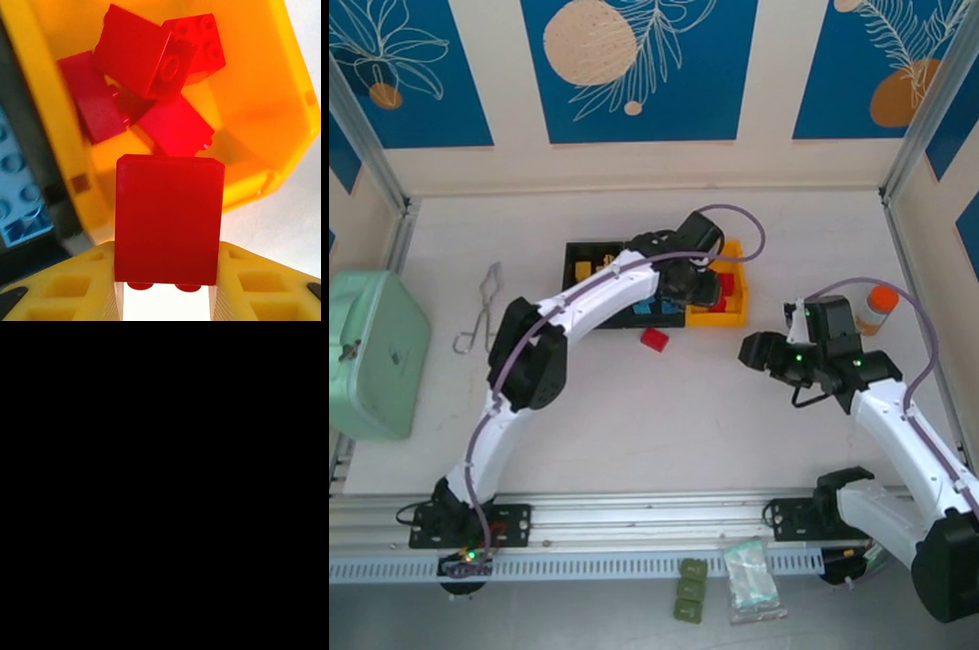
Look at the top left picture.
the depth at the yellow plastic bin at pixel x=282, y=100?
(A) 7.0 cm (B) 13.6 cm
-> B
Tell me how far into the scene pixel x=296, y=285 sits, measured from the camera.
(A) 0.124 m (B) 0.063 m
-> B
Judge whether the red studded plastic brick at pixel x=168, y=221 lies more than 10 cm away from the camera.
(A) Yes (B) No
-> B
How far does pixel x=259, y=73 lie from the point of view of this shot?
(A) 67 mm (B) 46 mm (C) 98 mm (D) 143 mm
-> D
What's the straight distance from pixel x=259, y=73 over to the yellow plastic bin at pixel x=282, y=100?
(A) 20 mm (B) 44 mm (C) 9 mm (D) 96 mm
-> A
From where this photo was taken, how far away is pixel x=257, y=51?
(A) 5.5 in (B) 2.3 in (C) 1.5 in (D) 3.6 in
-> A
